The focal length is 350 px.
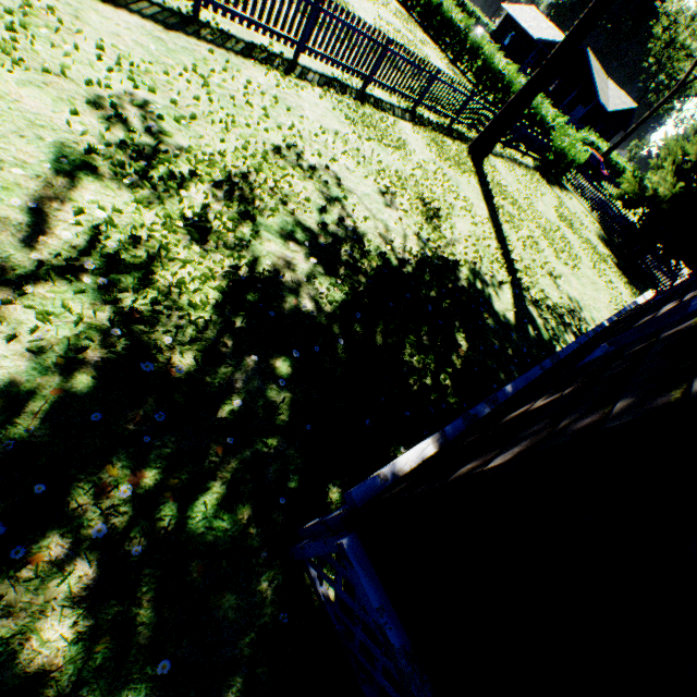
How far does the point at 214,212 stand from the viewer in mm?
4453

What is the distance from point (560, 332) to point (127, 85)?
9779mm

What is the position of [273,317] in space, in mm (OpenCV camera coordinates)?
(-880, -366, 4113)

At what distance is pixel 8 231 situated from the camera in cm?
304

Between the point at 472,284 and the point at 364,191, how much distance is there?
117 inches

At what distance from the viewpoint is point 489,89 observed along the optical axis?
926 inches

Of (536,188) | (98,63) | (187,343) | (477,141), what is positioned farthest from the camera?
(536,188)

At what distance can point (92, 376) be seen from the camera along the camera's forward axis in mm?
2783

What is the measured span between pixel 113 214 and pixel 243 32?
7.26 metres

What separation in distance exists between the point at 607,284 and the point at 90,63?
666 inches

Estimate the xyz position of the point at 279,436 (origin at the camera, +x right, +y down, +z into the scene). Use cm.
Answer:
(-67, 85, 338)

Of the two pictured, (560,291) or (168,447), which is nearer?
(168,447)

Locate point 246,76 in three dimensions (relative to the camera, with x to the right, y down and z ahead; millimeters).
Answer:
(-2028, -5412, 6941)

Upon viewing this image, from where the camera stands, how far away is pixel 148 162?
4305 millimetres

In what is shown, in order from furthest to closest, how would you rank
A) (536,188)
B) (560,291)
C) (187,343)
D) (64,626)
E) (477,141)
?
(536,188) > (477,141) > (560,291) > (187,343) > (64,626)

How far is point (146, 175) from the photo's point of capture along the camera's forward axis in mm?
4180

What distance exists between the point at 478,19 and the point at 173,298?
80.0 meters

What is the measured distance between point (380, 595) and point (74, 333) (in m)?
3.05

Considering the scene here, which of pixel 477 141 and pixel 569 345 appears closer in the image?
pixel 569 345

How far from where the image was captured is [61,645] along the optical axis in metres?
2.02

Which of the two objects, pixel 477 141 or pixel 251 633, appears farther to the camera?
pixel 477 141

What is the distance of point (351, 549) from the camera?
209 cm

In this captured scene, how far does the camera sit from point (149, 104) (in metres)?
4.94
